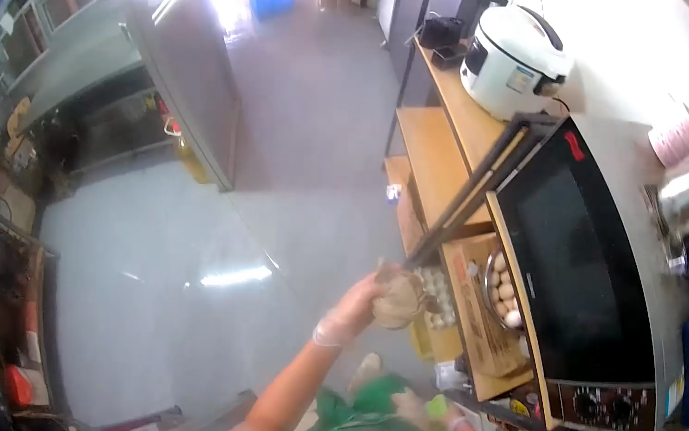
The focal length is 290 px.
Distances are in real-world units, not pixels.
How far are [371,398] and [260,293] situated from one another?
2.546 feet

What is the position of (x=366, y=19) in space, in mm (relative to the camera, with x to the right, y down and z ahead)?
(128, -1682, 2032)

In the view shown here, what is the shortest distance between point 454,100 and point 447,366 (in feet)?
3.181

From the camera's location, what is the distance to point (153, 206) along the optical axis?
1.558 m

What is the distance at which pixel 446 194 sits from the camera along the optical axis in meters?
0.902

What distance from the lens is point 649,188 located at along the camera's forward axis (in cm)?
22.7

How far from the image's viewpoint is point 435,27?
2.244 ft

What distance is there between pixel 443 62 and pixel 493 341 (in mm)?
799

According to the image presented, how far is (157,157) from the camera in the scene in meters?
1.769

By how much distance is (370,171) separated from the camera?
147.1 cm

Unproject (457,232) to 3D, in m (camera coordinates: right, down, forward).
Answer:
(0.319, 0.051, 0.760)

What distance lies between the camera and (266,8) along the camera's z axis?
7.170 ft

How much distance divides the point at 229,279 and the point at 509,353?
48.03 inches

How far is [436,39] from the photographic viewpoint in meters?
0.691

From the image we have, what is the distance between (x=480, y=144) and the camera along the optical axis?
573 millimetres

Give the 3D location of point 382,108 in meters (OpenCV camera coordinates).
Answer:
(0.233, -0.691, 1.740)
